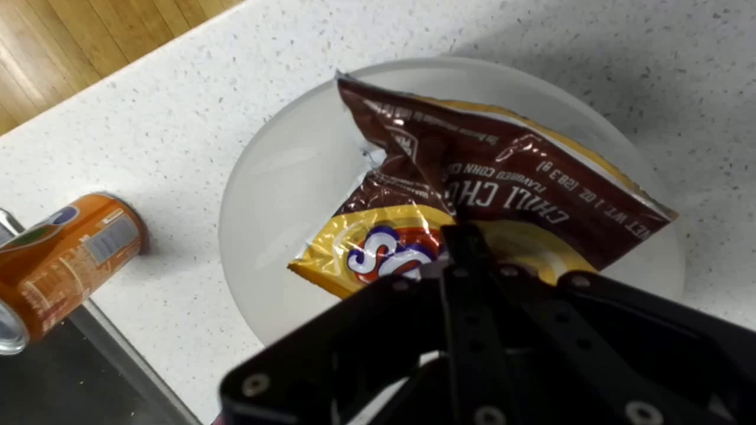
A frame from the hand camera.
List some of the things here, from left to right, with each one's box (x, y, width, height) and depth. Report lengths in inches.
1. orange soda can: [0, 193, 147, 162], 10.1 in
2. white plate: [219, 57, 465, 287], 8.6 in

